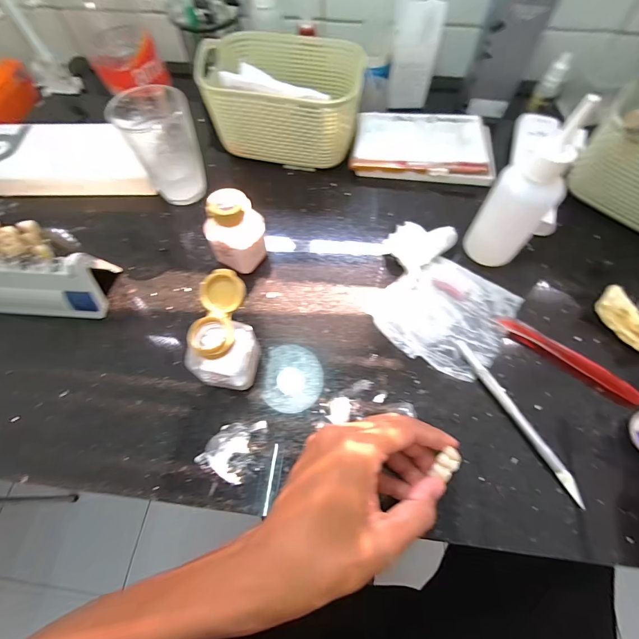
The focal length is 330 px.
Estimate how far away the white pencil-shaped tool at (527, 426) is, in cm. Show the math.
Edge pixels: (456, 341), (583, 503)
Physical size parallel to the image plane ≈ 16.4 cm
Size in pixels = √((583 - 456)² + (503 - 341)²) = 206 px
Distance = focal length × physical size / size in pixels = 330 × 16.4 / 206 = 26.3 cm
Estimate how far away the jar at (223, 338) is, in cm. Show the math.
Edge pixels: (233, 271), (214, 386)
Physical size parallel to the image plane ≈ 9.1 cm
Size in pixels = √((233 - 214)² + (386 - 271)²) = 117 px
Distance = focal length × physical size / size in pixels = 330 × 9.1 / 117 = 25.7 cm
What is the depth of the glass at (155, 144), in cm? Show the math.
Edge pixels: (126, 90), (201, 199)
Physical size parallel to the image plane ≈ 13.7 cm
Size in pixels = √((201 - 126)² + (199 - 90)²) = 132 px
Distance = focal length × physical size / size in pixels = 330 × 13.7 / 132 = 34.2 cm
